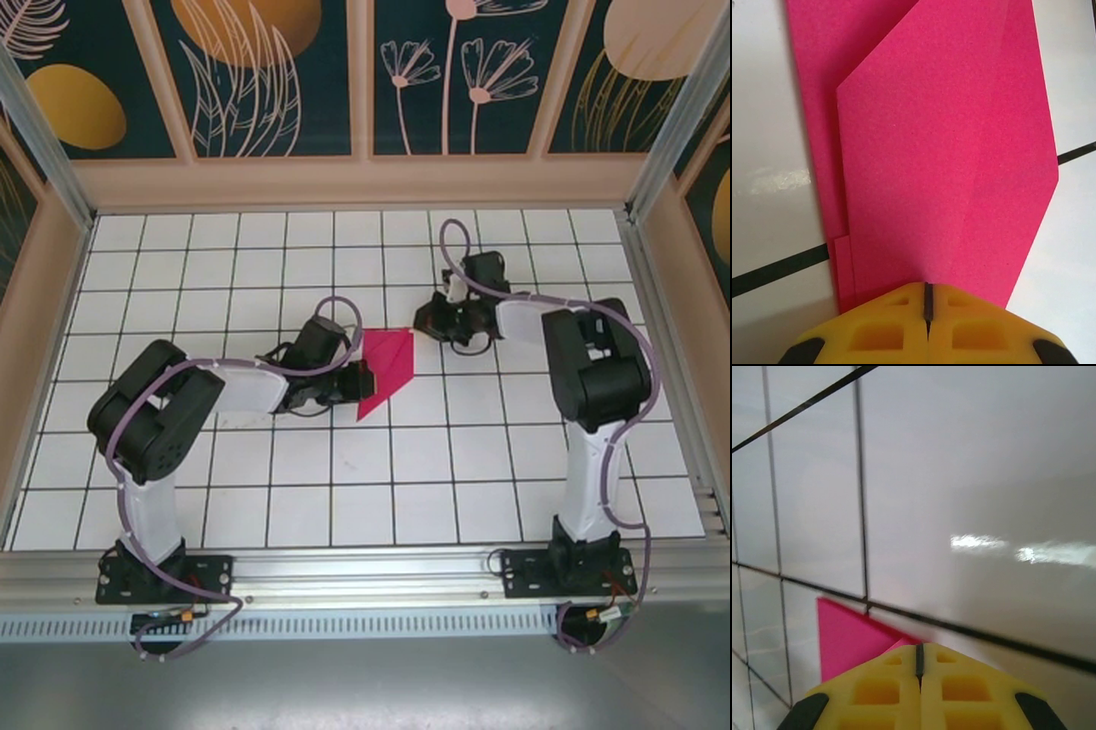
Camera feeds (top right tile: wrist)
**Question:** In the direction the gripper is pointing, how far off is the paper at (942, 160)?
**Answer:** 0.9 in from the fingertips.

